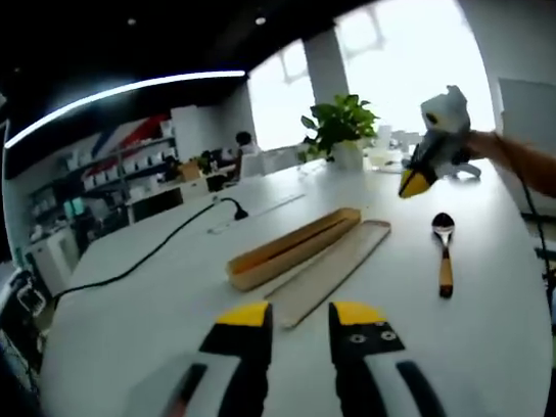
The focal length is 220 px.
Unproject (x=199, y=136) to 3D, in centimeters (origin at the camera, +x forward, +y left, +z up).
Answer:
(472.7, 192.3, 171.8)

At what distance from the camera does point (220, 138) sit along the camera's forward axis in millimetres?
5046

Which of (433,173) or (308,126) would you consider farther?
(308,126)

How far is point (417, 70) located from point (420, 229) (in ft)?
7.869

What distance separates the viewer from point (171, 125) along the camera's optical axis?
425.5 cm

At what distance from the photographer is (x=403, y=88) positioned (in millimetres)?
1829

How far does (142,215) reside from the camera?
3.294 m

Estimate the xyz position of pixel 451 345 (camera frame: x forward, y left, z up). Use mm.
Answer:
(94, -125, -105)

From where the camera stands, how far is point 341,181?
0.715 m

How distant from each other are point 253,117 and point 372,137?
12.076 feet

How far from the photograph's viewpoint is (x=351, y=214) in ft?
1.138

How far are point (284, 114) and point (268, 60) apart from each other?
1.172m

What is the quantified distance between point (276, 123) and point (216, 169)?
1497 mm

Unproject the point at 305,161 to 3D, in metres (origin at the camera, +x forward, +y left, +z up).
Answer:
(1.028, -0.131, 0.229)

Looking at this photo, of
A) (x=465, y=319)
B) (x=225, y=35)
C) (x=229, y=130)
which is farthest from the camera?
(x=229, y=130)

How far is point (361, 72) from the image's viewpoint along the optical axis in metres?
2.131

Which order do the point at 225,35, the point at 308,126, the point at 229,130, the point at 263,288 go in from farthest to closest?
1. the point at 229,130
2. the point at 225,35
3. the point at 308,126
4. the point at 263,288

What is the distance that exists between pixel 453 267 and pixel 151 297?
396 millimetres

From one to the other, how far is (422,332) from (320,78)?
3.200 m

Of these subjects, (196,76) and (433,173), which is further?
(196,76)

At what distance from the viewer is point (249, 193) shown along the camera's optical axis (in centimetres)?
83.1

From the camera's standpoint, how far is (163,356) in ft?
0.492

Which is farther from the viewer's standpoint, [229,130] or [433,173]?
[229,130]
